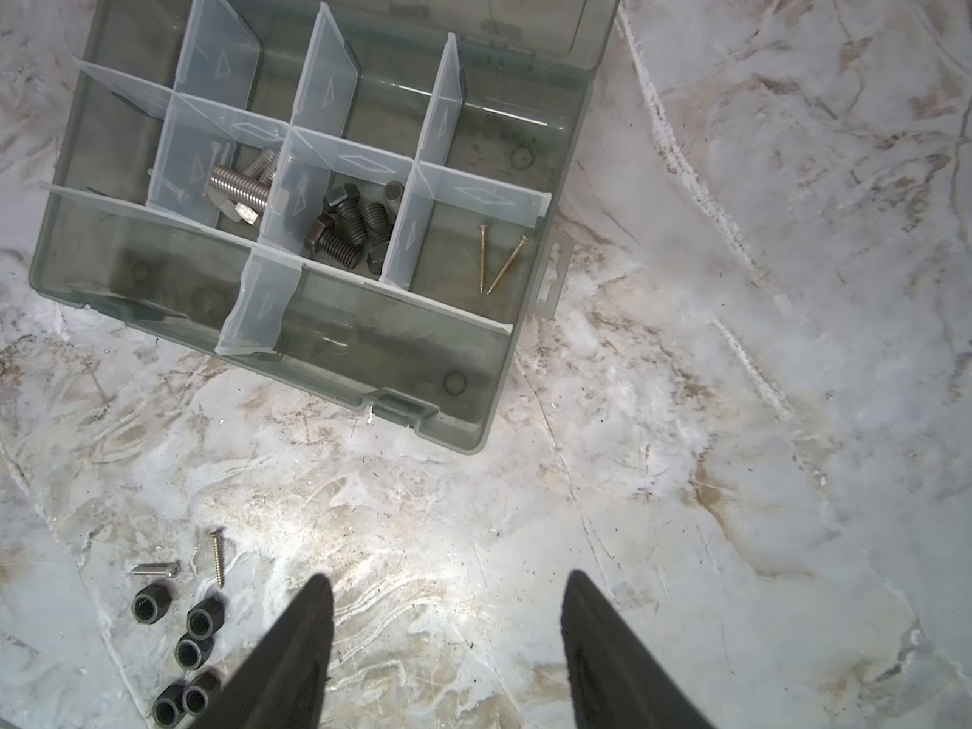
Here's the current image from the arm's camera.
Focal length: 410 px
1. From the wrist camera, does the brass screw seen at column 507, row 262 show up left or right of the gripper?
right
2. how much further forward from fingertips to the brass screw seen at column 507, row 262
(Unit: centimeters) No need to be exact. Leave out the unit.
19
